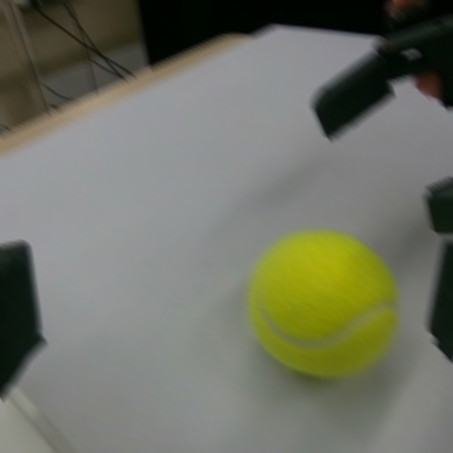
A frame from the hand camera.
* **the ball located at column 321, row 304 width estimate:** 6.2 centimeters
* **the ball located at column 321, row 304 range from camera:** 16.5 centimeters
